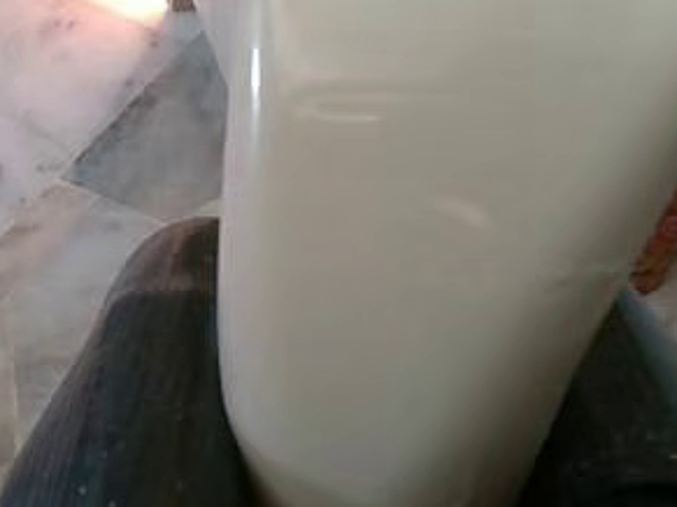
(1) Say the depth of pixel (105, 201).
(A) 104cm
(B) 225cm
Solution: A
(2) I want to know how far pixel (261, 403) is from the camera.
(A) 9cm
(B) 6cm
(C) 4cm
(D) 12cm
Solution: B
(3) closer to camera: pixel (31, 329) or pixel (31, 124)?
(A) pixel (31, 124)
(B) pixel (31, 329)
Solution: B
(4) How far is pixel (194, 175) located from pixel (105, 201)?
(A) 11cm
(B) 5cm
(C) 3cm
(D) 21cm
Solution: A
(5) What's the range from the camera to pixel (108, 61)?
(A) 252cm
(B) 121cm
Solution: B
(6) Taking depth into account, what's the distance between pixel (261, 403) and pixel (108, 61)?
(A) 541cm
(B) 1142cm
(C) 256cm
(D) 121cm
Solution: D
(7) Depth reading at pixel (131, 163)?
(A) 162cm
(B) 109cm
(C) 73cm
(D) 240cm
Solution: B
